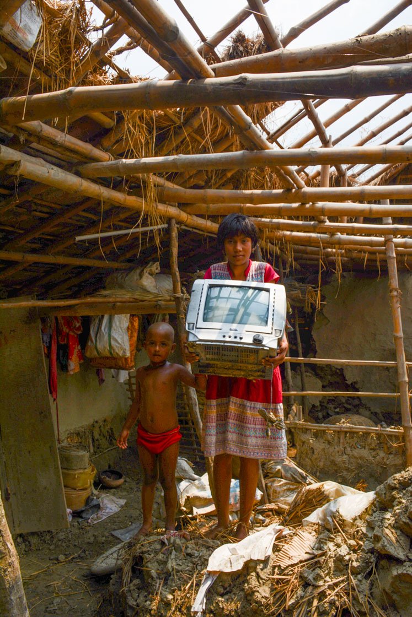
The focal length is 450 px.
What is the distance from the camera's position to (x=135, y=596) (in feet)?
8.24

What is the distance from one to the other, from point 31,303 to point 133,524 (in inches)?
101

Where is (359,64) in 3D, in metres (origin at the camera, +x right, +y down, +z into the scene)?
(0.61, -0.96, 1.79)

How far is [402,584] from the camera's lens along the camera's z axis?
1865 mm

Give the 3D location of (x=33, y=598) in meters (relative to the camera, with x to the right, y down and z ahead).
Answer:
(-1.28, 2.15, 3.36)

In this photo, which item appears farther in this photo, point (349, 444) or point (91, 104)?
point (349, 444)

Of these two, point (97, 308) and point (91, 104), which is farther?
point (97, 308)

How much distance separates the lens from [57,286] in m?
5.24

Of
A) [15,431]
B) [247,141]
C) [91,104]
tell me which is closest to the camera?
[91,104]

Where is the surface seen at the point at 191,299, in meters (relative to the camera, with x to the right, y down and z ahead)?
(-0.07, -0.04, 2.24)

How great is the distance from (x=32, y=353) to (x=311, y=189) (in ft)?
9.94

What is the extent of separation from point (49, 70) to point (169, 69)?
0.75 meters

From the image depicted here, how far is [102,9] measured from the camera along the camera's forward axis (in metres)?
2.33

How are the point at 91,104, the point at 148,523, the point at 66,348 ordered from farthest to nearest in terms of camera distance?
the point at 66,348
the point at 148,523
the point at 91,104

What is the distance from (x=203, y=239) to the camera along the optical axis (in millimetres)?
5387

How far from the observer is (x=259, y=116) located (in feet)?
12.3

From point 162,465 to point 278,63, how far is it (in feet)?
7.99

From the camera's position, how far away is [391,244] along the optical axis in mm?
4660

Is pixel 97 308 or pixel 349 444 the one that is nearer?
pixel 97 308

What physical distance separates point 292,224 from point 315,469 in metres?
3.02

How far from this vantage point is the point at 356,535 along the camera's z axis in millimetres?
2221

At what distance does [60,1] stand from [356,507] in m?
3.10

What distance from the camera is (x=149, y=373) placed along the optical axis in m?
3.11
